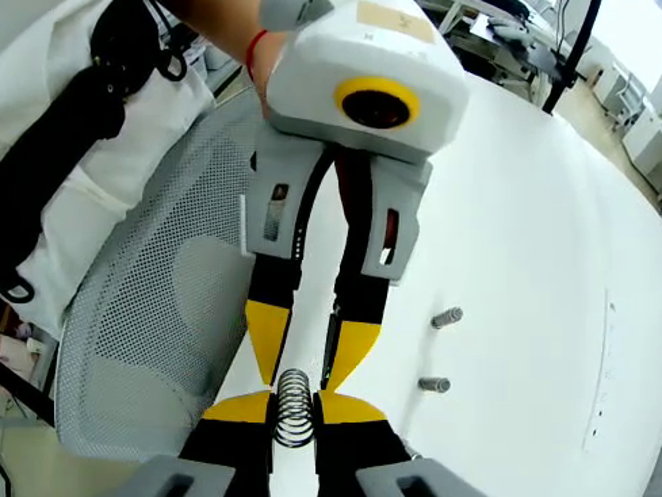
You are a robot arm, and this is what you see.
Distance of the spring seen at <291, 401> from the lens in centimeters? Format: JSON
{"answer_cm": 11}
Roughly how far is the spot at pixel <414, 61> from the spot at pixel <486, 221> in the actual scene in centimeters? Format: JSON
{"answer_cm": 38}
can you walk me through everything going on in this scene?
two grippers with yellow fingertips meet over a white table, with a coiled metal spring between the tips of the nearer one. a couple of small metal coil-like pieces stand or lie on the table to the right, and a grey mesh basket sits on the left. someone's arm with a red band on the wrist is near the top, and there's office-like clutter in the background.
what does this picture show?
a close view of two yellow-tipped grippers around a metal spring above a white table, beside a grey mesh basket.
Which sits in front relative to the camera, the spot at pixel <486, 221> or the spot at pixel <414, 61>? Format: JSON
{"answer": "spot at pixel <414, 61>"}
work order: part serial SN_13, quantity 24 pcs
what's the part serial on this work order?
it's SN_13
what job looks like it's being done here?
it looks like a spring is being handled between two grippers.
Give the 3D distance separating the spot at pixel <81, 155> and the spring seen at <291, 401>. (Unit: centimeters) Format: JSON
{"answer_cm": 18}
